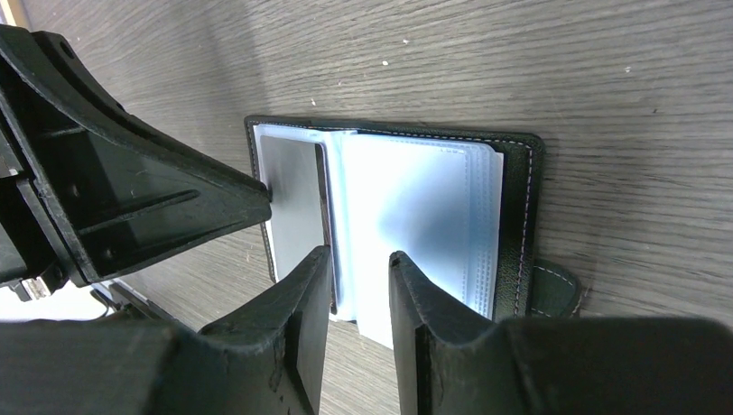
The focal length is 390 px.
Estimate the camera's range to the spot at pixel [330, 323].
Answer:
Roughly 224 mm
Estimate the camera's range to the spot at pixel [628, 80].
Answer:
Roughly 99 mm
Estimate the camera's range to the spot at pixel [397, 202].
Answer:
Roughly 151 mm
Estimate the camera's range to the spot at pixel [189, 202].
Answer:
Roughly 176 mm
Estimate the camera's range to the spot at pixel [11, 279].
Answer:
Roughly 140 mm
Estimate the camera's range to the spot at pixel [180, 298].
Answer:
Roughly 393 mm
